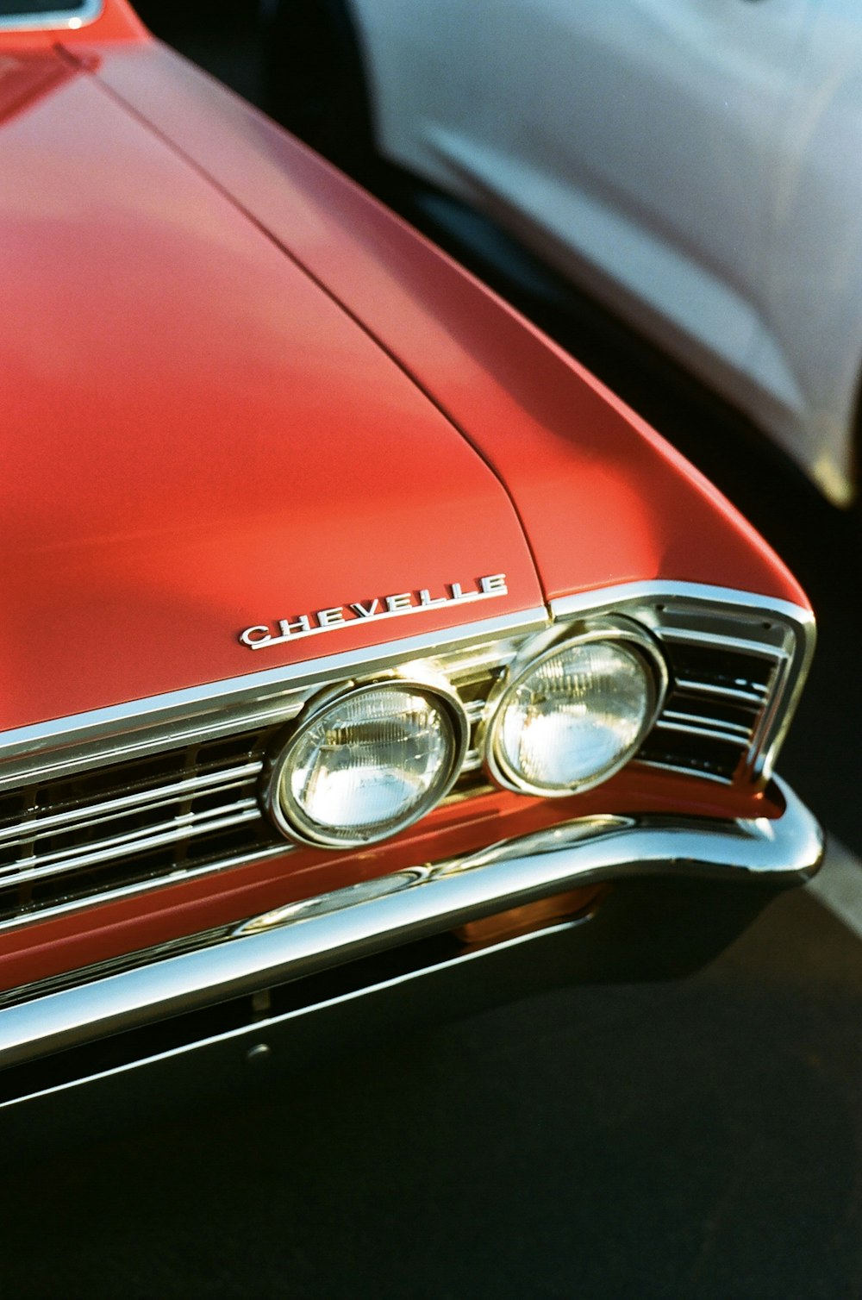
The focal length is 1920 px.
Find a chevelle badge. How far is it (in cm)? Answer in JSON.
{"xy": [372, 610], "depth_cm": 155.4}
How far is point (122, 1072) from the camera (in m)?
1.609
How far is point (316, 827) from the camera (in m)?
1.614
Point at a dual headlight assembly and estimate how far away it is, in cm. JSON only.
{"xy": [427, 737], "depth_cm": 161.7}
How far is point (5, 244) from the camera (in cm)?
181.1
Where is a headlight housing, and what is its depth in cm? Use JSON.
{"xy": [367, 762], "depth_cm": 161.6}
